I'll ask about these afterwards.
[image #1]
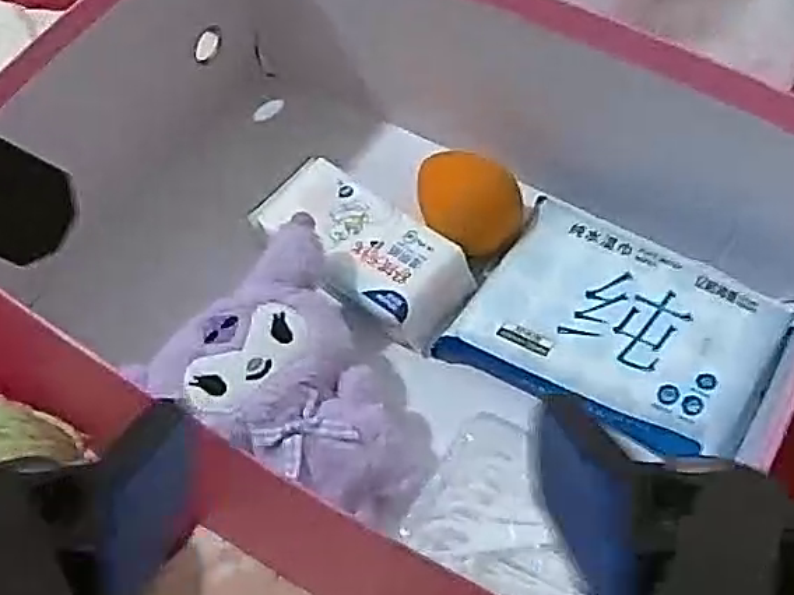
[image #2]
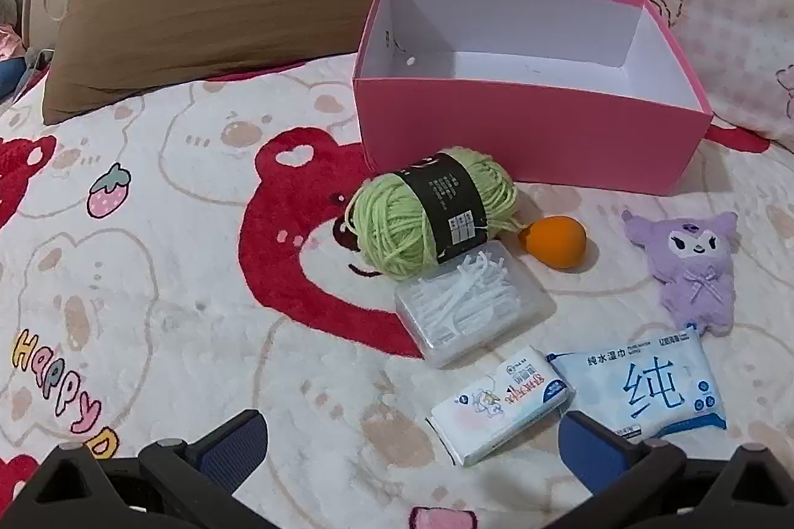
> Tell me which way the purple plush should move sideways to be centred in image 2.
left
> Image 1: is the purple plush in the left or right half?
left
